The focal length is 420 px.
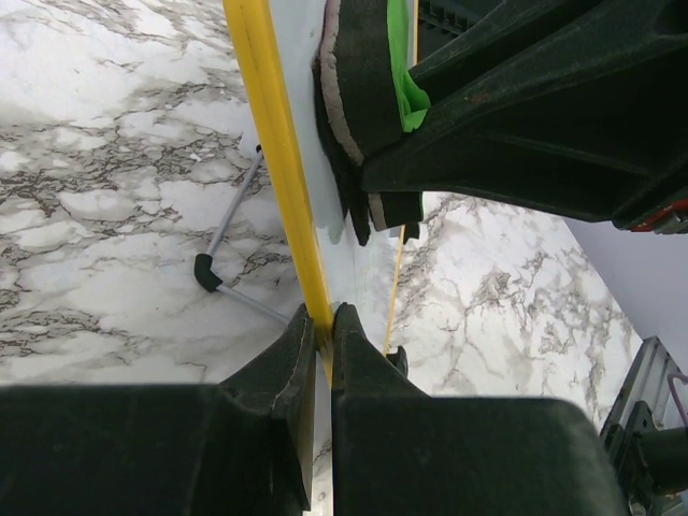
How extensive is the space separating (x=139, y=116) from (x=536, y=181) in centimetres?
28.1

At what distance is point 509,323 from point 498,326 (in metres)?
0.02

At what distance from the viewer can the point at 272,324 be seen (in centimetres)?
28.8

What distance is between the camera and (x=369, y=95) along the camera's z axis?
0.09 m

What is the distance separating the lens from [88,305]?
22.4 cm

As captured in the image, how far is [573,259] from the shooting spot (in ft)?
2.23

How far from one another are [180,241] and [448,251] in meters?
0.29

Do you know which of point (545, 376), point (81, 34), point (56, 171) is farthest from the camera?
point (545, 376)

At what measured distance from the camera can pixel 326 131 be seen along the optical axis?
105 mm

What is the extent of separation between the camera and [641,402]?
572 mm

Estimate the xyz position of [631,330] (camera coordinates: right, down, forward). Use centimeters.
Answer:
(47.3, 11.2, 69.2)

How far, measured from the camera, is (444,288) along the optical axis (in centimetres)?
42.7

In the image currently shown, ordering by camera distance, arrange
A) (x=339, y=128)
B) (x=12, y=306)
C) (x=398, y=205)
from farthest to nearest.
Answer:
1. (x=12, y=306)
2. (x=398, y=205)
3. (x=339, y=128)

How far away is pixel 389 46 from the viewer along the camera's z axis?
91 millimetres

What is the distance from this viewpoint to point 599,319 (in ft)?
2.08

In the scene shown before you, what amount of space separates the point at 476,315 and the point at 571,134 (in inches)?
13.79

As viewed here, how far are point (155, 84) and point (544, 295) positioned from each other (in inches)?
19.97

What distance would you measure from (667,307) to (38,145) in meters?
0.87

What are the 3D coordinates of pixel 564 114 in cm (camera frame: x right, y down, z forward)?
(5.7, -3.9, 10.9)

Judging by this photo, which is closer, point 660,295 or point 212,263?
point 212,263

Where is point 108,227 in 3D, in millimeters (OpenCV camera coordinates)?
(-143, -21, 250)

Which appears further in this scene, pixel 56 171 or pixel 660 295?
pixel 660 295

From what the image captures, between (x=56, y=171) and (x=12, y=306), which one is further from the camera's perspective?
(x=56, y=171)
